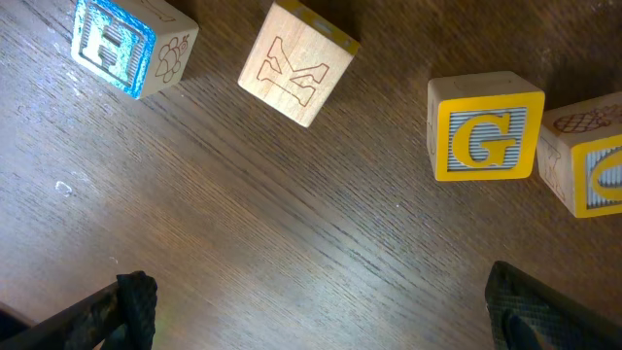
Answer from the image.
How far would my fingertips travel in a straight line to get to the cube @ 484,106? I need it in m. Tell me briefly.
Distance is 0.079 meters.
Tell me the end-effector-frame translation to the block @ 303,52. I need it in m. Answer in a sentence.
It's 0.002 meters left, 0.063 meters up and 0.040 meters forward in the gripper's frame.
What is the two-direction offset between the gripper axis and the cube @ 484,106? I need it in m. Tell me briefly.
Go 0.056 meters right and 0.048 meters up.
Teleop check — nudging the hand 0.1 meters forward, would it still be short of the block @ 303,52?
no
